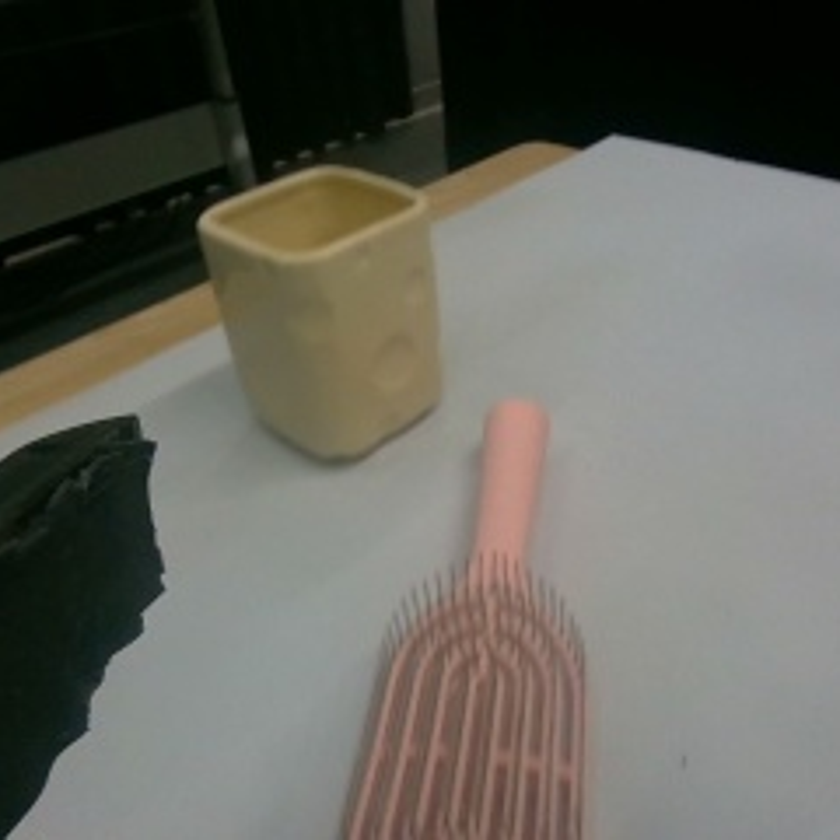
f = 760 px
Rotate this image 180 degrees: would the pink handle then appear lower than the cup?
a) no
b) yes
a) no
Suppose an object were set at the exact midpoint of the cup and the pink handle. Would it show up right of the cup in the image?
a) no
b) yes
b) yes
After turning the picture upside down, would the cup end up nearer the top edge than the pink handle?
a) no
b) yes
a) no
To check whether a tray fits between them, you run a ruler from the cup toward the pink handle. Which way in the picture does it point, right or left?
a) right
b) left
a) right
